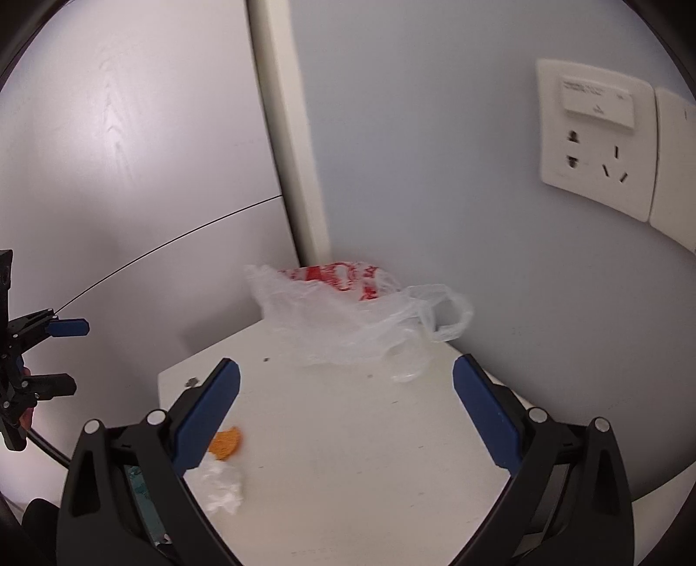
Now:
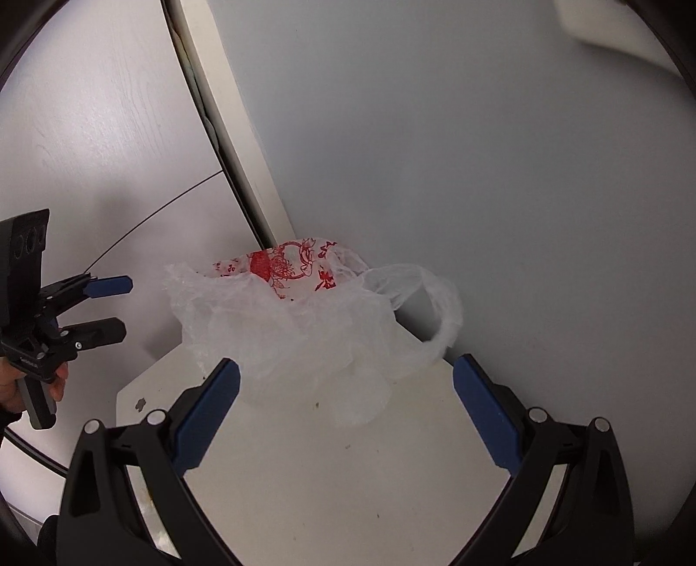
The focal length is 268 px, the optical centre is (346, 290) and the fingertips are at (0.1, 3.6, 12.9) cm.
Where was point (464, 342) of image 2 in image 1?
[472, 338]
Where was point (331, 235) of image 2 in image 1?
[371, 260]
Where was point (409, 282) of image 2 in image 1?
[434, 296]
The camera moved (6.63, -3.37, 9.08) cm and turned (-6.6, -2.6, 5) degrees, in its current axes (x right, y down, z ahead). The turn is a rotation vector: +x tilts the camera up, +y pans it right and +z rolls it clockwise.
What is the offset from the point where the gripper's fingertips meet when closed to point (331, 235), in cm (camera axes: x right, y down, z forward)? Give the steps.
In image 1: (371, 260)
Lens distortion: small
Without the rotation = (371, 260) rotated by (6.6, 2.6, -5) degrees = (380, 225)
Shift in x = 380 - 331 = 49 px
Pixels from centre = 380 - 346 = 34 px
Depth = (focal length * move right - pixels from centre * move ahead) / shift = (268 * 6.63 - 34 * 9.08) / 49 = (1776.84 - 308.72) / 49 = 1468.12 / 49 = 30.0 cm
Right of the camera = (x - centre x) * depth / focal length = (331 - 346) * 30.0 / 268 = -1.7 cm
Down from the camera = (y - centre y) * depth / focal length = (235 - 290) * 30.0 / 268 = -6.2 cm
Offset = (right, down, depth) - fingertips = (-1.7, -6.2, 30.0) - (0.1, 3.6, 12.9) = (-1.8, -9.8, 17.1) cm
Between the fingers? no
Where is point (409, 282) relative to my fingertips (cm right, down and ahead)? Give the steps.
In image 1: (434, 296)
Lens distortion: too large to triangulate
Depth by eye ~ 21.1 cm
Right of the camera = (x - centre x) * depth / focal length = (409 - 346) * 21.1 / 268 = 5.0 cm
Down from the camera = (y - centre y) * depth / focal length = (282 - 290) * 21.1 / 268 = -0.6 cm
Offset = (right, down, depth) - fingertips = (5.0, -0.6, 21.1) - (0.1, 3.6, 12.9) = (4.9, -4.2, 8.2) cm
Between the fingers? no
